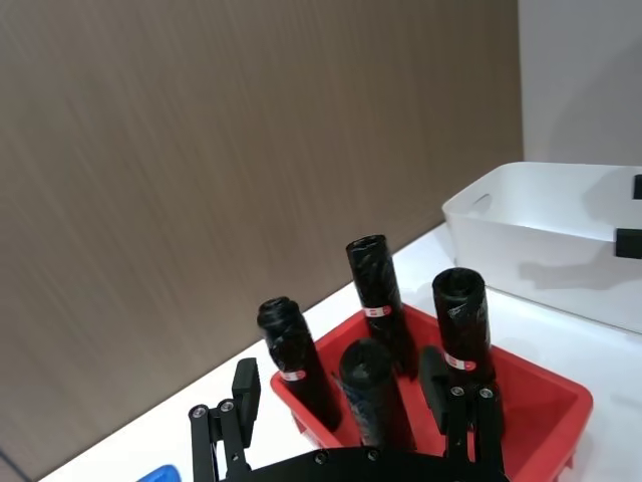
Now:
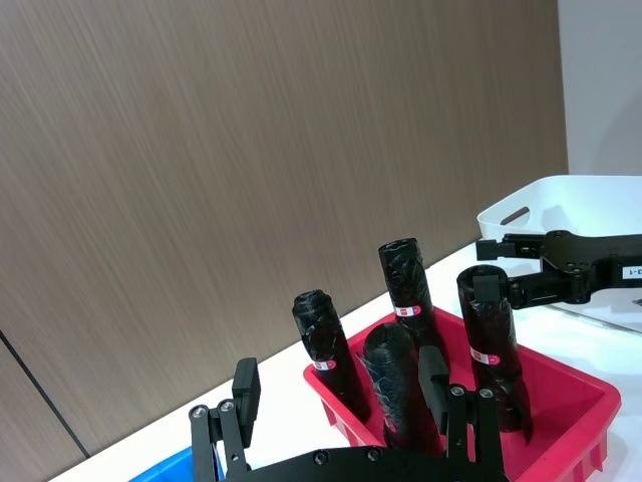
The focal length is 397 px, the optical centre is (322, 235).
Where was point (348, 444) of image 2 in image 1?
hidden
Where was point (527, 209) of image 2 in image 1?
[488, 195]
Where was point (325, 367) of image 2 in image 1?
[294, 377]
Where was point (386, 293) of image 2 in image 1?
[352, 288]
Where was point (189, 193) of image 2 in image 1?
[134, 188]
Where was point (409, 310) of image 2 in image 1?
[379, 311]
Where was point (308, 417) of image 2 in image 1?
[276, 423]
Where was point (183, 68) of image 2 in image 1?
[120, 44]
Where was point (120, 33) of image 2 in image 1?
out of view
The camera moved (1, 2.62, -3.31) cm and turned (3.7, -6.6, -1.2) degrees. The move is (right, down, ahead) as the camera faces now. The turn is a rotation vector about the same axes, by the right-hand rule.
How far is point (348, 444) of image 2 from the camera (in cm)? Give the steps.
In image 1: hidden, so can't triangulate
Estimated depth ≈ 42.9 cm
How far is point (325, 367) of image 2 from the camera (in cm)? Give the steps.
In image 1: (294, 377)
Lens distortion: small
Without the rotation = (294, 377) rotated by (-3.7, 6.6, 1.2) degrees = (336, 406)
Disparity in y = 406 - 367 = 39 px
Pixels from centre = 406 - 235 = 171 px
Depth = (focal length · move down - pixels from centre · move ahead) / disparity = (397 · 2.62 - 171 · (-3.31)) / 39 = (1040.14 - (-566.01)) / 39 = 1606.15 / 39 = 41.2 cm
